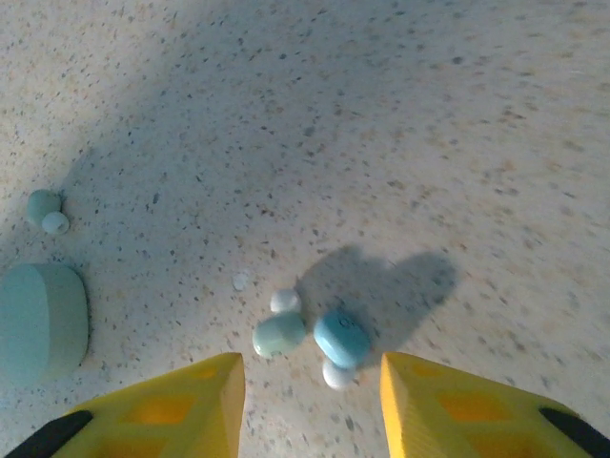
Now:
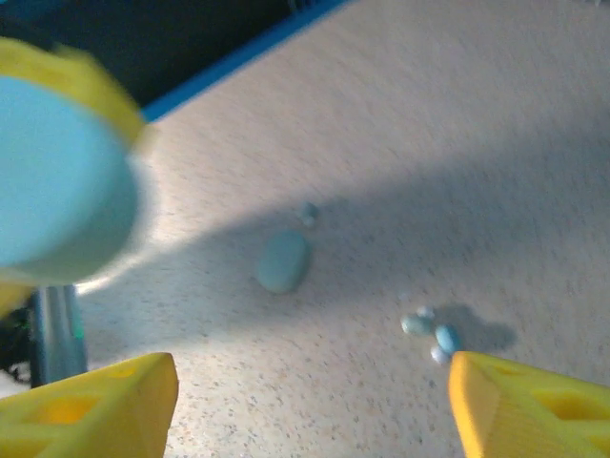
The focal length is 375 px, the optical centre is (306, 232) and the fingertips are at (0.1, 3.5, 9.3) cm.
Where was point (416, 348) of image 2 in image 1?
[299, 369]
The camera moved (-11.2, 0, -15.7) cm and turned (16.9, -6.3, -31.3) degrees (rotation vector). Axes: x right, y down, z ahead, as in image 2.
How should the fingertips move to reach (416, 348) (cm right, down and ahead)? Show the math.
In image 1: (299, 369)
Lens distortion: small
Without the rotation = (299, 369) rotated by (-16.9, 6.3, 31.3) degrees = (227, 489)
Parallax in x = 227 − 416 = -189 px
Pixels from centre = 227 − 306 = -79 px
Depth = (focal length × move right − pixels from centre × move ahead) / parallax = (375 × (-11.2) − (-79) × (-15.7)) / (-189) = (-4200 − 1240.3) / (-189) = -5440.3 / (-189) = 28.8 cm
Right of the camera = (x − centre x) × depth / focal length = (416 − 306) × 28.8 / 375 = 8.4 cm
Down from the camera = (y − centre y) × depth / focal length = (348 − 232) × 28.8 / 375 = 8.9 cm
Offset = (right, down, depth) − fingertips = (8.4, 8.9, 28.8) − (0.1, 3.5, 9.3) = (8.3, 5.4, 19.5) cm
Between the fingers? no
